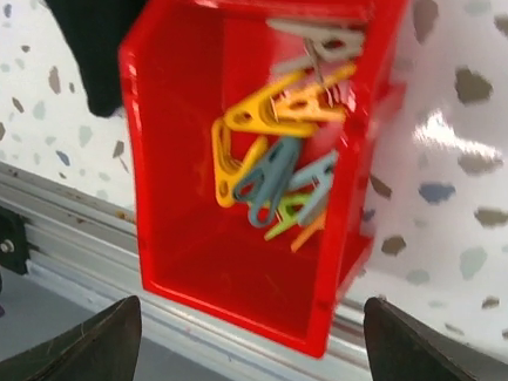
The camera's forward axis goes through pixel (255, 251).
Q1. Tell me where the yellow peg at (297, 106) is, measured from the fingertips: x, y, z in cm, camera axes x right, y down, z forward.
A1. (2.5, -9.9, 10.7)

